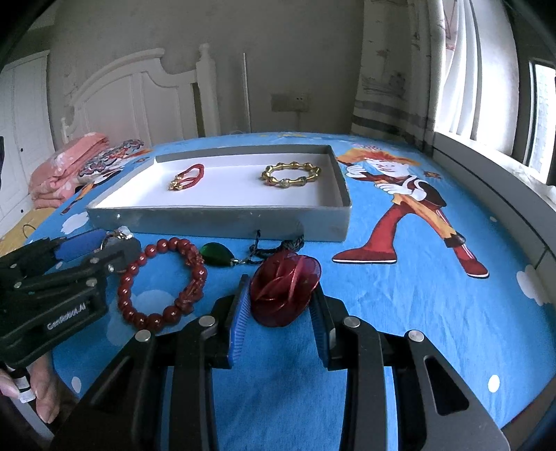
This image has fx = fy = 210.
[INFO] the spot at pixel column 368, row 79 or the spot at pixel column 103, row 183 in front: The spot at pixel column 103, row 183.
[INFO] sensor-to-spot at pixel column 138, row 276 distance: 5.7 inches.
[INFO] the spot at pixel column 406, row 116 vs the spot at pixel column 164, row 330 farther: The spot at pixel column 406, row 116.
[INFO] camera depth of the spot at pixel column 368, row 114: 23.0 inches.
